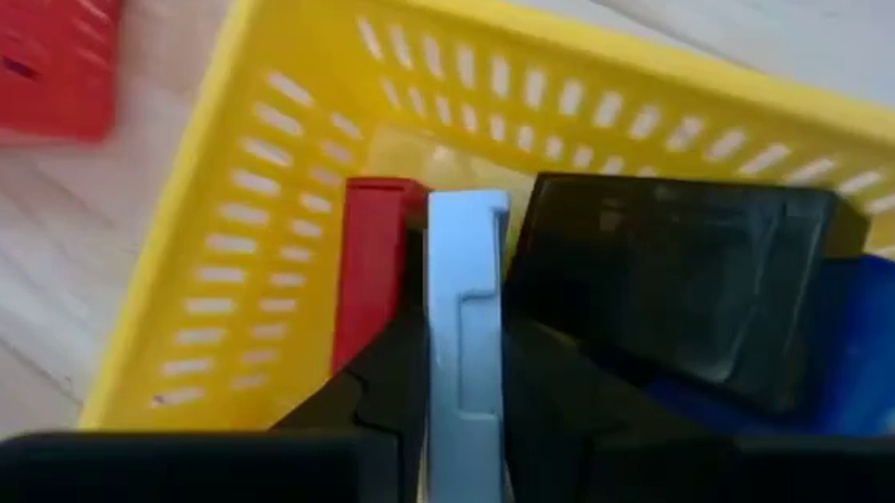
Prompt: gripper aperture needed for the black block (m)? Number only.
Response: 0.035

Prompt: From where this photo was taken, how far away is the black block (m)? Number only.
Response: 0.094

